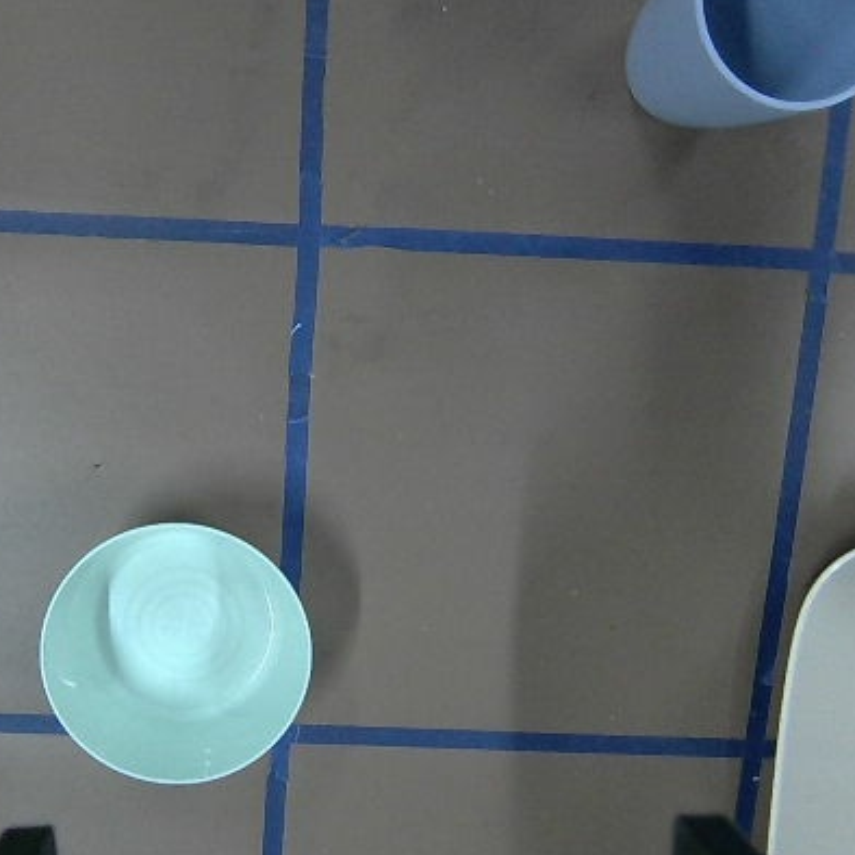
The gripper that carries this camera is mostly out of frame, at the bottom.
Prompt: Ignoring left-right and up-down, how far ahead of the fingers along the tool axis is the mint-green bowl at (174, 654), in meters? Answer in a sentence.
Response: The gripper's remaining advance to be level with the mint-green bowl at (174, 654) is 0.324 metres.

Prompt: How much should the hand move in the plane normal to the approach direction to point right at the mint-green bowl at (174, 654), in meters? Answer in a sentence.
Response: The sideways and vertical offset from the gripper's axis to the mint-green bowl at (174, 654) is 0.066 metres to the left and 0.063 metres down.

